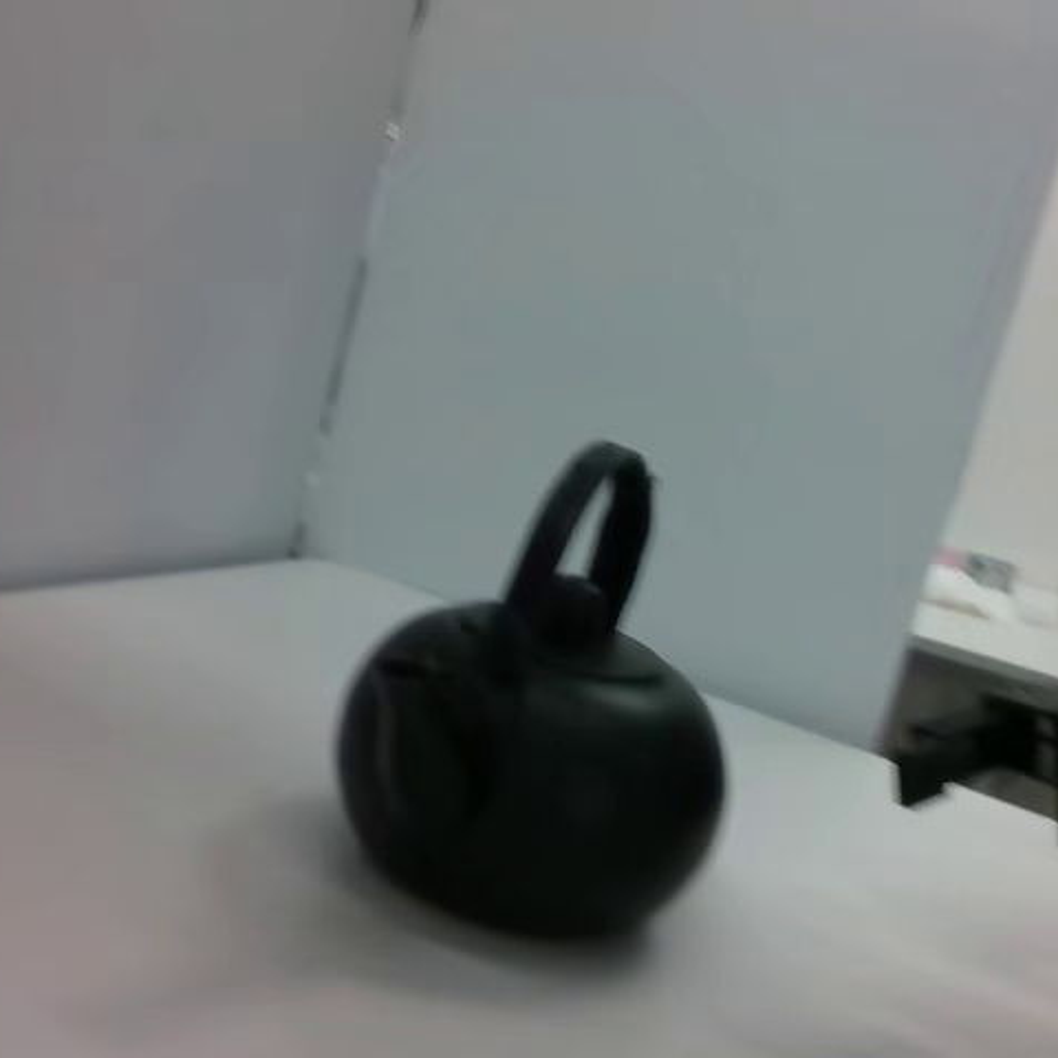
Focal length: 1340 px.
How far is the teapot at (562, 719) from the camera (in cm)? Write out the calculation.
Physical span ≈ 11.6 cm
Edges: (454, 606), (700, 862)
Apparent span = √((700 - 454)² + (862 - 606)²) = 355 px
Distance = focal length × physical span / apparent span = 1340 × 11.6 / 355 = 43.8 cm
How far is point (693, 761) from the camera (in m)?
0.430
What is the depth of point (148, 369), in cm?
71.9
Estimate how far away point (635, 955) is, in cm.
44.0
